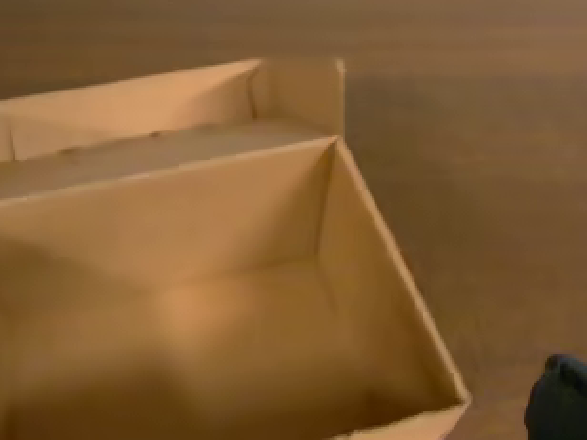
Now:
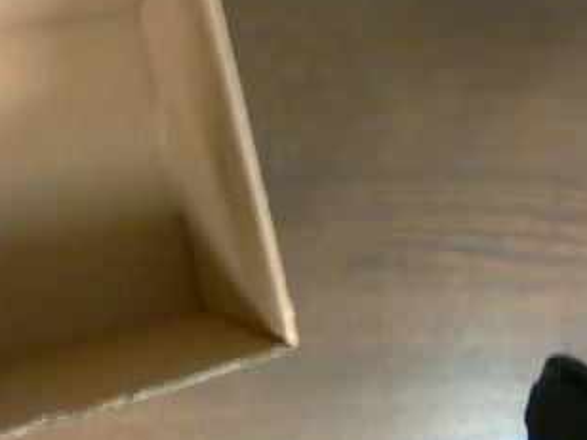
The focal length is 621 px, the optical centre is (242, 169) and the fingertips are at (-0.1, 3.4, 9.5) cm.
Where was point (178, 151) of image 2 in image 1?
[361, 339]
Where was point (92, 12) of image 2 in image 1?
[285, 257]
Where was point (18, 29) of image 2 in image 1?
[236, 271]
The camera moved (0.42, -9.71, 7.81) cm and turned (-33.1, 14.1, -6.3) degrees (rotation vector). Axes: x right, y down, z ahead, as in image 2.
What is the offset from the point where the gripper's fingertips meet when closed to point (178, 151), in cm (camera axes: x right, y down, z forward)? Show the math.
Same point in image 1: (361, 339)
Lens distortion: small
With the camera's turn undone = (361, 339) rotated by (33.1, -14.1, 6.3) degrees = (204, -28)
Parallax in y = -28 - 151 = -179 px
Pixels from centre = -28 - 169 = -197 px
Depth = (focal length * move down - pixels from centre * move ahead) / parallax = (621 * (-9.71) - (-197) * 7.81) / (-179) = (-6029.91 - (-1538.57)) / (-179) = -4491.34 / (-179) = 25.1 cm
Right of the camera = (x - centre x) * depth / focal length = (178 - 242) * 25.1 / 621 = -2.6 cm
Down from the camera = (y - centre y) * depth / focal length = (151 - 169) * 25.1 / 621 = -0.7 cm
Offset = (right, down, depth) - fingertips = (-2.6, -0.7, 25.1) - (-0.1, 3.4, 9.5) = (-2.5, -4.1, 15.6) cm
Between the fingers? no
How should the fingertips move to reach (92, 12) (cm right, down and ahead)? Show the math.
Same point in image 1: (285, 257)
Lens distortion: small
With the camera's turn undone = (285, 257) rotated by (33.1, -14.1, 6.3) degrees = (134, -128)
Parallax in y = -128 - 12 = -140 px
Pixels from centre = -128 - 169 = -297 px
Depth = (focal length * move down - pixels from centre * move ahead) / parallax = (621 * (-9.71) - (-297) * 7.81) / (-140) = (-6029.91 - (-2319.57)) / (-140) = -3710.34 / (-140) = 26.5 cm
Right of the camera = (x - centre x) * depth / focal length = (92 - 242) * 26.5 / 621 = -6.4 cm
Down from the camera = (y - centre y) * depth / focal length = (12 - 169) * 26.5 / 621 = -6.7 cm
Offset = (right, down, depth) - fingertips = (-6.4, -6.7, 26.5) - (-0.1, 3.4, 9.5) = (-6.3, -10.1, 17.0) cm
Between the fingers? no
